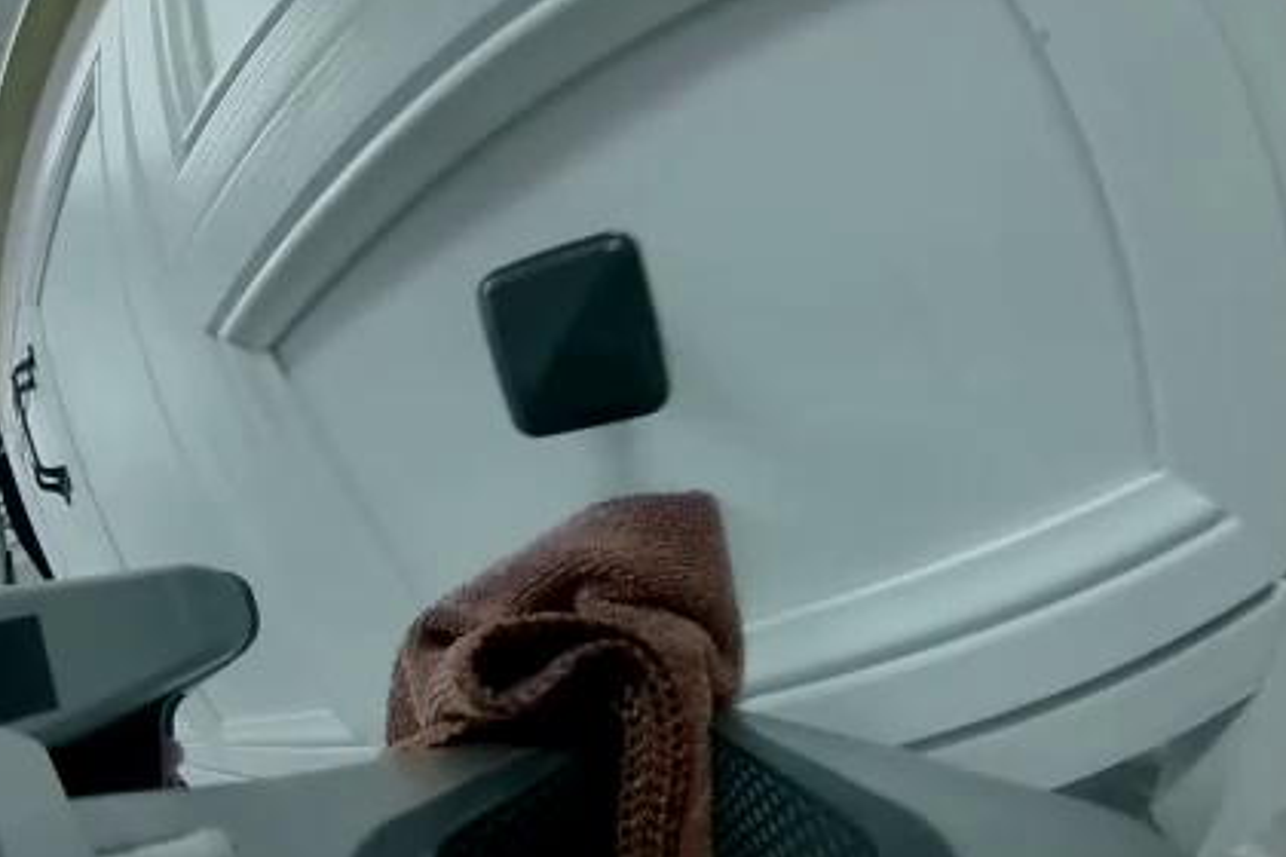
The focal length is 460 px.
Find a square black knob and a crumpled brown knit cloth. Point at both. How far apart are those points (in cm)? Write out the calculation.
Square black knob: pixel (577, 332), depth ≈ 7.4 cm
Crumpled brown knit cloth: pixel (589, 607), depth ≈ 10.3 cm
Gap in the image plane ≈ 5.4 cm
Depth gap = 10.3 - 7.4 = 2.9 cm
Distance = sqrt(gap in the image plane^2 + depth gap^2) = sqrt(5.4^2 + 2.9^2) = 6.1 cm
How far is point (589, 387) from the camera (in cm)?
7.7
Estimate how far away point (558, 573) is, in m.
0.106
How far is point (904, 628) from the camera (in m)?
0.100
